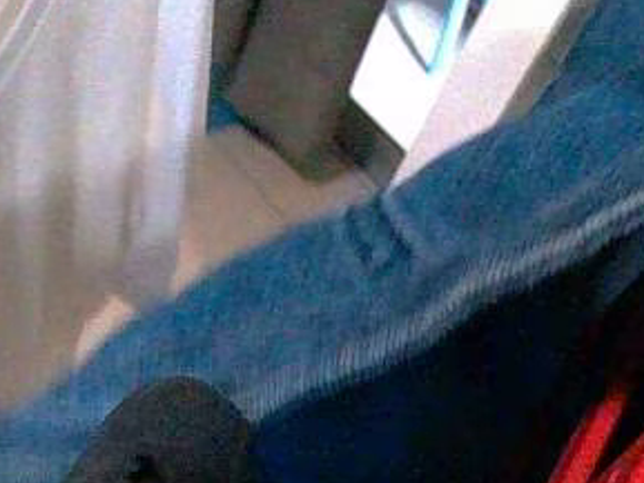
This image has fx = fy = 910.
Input: Which one is more in the foreground, the spot at pixel (277, 403) or the spot at pixel (10, 281)?
Output: spot at pixel (277, 403)
Input: Is the distance from the camera to the spot at pixel (190, 430) greater than the distance to the spot at pixel (18, 196)? Return a boolean.
Output: false
Input: how far apart the spot at pixel (7, 237) and the spot at pixel (32, 294)
Answer in mm. No need to be exact.
Output: 52
Input: Give me the depth of the spot at pixel (32, 294). Answer in mm. No need to be exact.
Output: 431
Input: I'd like the distance from the camera to the spot at pixel (7, 237). Answer in mm. No need to be exact.
Output: 386
Input: From where this photo was taken, how far away is the spot at pixel (70, 232), in mm? No need to be exact.
Output: 443
Input: Measure the straight-line distance from the spot at pixel (70, 232) to the spot at pixel (18, 196). Answer in mm. No need to be exact.
Output: 63
